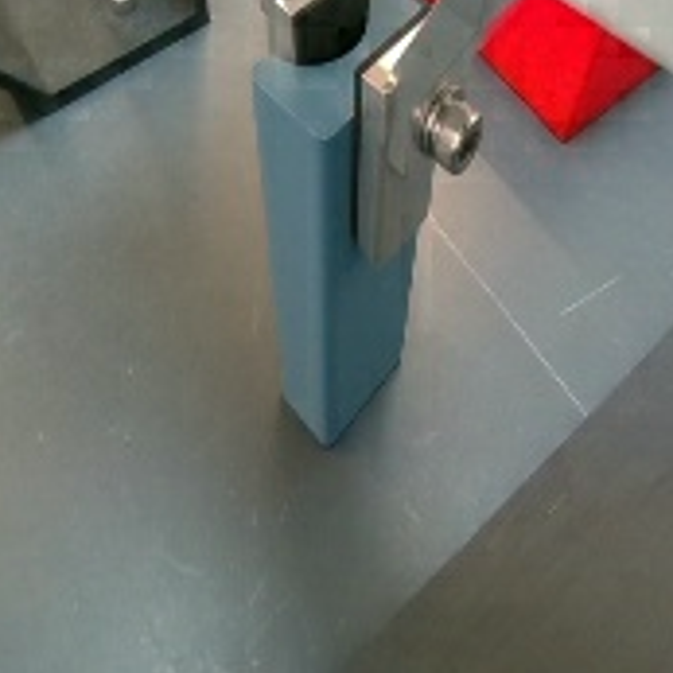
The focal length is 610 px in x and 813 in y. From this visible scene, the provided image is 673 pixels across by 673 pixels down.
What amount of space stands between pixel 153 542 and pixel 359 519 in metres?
0.063

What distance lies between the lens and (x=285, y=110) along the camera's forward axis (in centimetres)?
13.2

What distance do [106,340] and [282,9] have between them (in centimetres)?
12.2

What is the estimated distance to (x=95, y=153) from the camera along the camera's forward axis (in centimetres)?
24.6

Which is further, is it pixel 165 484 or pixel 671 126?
pixel 671 126

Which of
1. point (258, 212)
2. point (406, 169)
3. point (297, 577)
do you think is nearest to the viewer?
point (406, 169)

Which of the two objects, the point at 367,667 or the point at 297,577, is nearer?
the point at 367,667

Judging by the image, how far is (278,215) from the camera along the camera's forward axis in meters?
0.156

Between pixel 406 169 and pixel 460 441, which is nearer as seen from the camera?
pixel 406 169

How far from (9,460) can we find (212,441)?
0.212 feet

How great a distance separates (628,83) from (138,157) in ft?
0.696

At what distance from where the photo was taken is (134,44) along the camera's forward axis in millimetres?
262

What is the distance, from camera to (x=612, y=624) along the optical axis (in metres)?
0.137

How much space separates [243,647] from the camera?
0.574 feet

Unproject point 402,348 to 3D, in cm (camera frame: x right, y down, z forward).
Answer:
(2.3, 0.3, 21.5)

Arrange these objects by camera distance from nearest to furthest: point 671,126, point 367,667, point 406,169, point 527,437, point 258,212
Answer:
1. point 406,169
2. point 367,667
3. point 527,437
4. point 258,212
5. point 671,126

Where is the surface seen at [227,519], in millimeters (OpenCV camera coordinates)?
(-34, 42, 189)

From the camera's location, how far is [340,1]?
13.0 cm

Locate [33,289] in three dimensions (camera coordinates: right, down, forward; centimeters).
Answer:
(-11.1, -1.3, 21.9)

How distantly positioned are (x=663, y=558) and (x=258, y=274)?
0.475 feet

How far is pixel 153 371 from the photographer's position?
0.208 meters

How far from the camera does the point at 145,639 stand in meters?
0.175

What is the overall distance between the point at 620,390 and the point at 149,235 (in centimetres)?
17.3
